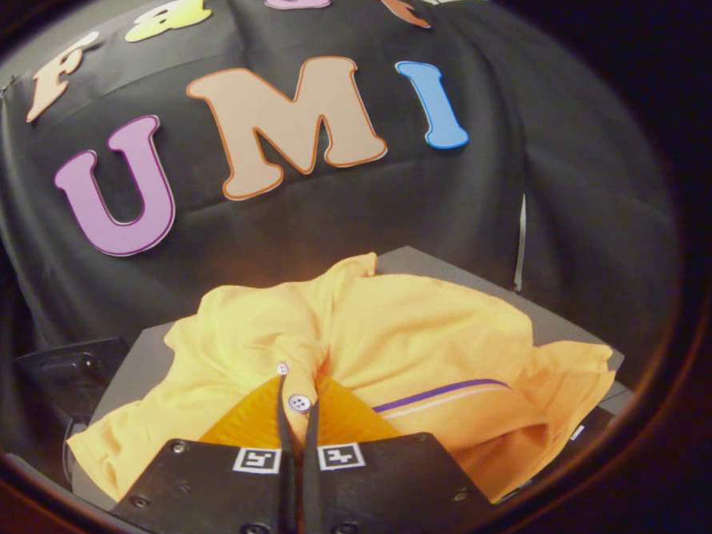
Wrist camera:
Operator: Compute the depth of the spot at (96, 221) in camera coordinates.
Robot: About 33.7 centimetres.
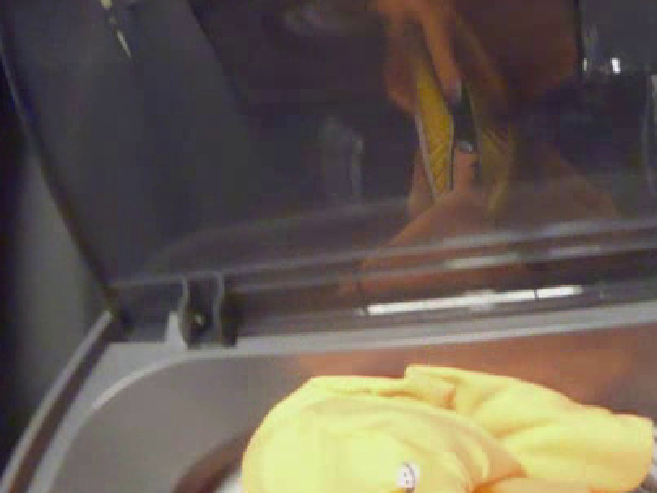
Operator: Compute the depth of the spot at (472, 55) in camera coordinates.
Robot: About 16.7 centimetres.
